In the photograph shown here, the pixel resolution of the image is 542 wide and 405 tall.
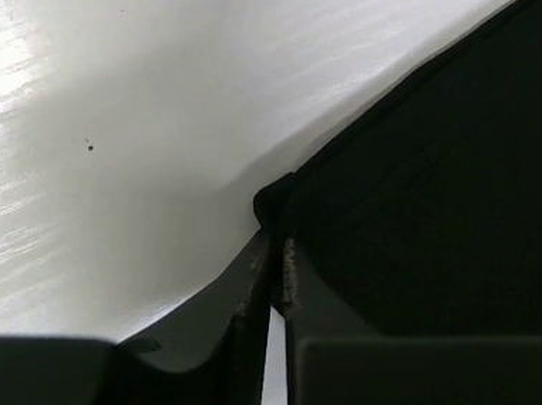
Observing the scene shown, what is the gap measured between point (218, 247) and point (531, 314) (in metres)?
0.110

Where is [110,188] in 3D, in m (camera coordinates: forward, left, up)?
(0.138, 0.039, 0.004)

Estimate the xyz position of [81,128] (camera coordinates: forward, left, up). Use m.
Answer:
(0.131, 0.044, 0.017)

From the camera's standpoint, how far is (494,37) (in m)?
0.152

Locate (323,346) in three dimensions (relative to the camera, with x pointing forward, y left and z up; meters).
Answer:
(0.035, -0.003, -0.009)

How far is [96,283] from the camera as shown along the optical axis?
0.473 feet

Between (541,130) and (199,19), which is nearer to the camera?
(199,19)

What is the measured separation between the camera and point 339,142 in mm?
149

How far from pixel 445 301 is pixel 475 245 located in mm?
20

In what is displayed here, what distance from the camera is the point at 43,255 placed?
0.138 m

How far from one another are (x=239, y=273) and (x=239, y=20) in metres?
0.062

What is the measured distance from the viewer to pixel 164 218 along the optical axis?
0.472 feet

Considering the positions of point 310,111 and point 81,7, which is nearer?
point 81,7

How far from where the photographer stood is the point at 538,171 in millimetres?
169

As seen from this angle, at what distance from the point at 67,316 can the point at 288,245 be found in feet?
0.195

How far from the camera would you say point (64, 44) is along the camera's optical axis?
124 mm

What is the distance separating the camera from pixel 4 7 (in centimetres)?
11.9

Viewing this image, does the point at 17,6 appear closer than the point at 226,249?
Yes

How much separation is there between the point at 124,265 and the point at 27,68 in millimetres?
52

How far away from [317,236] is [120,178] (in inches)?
2.14

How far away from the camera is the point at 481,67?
15.3 cm
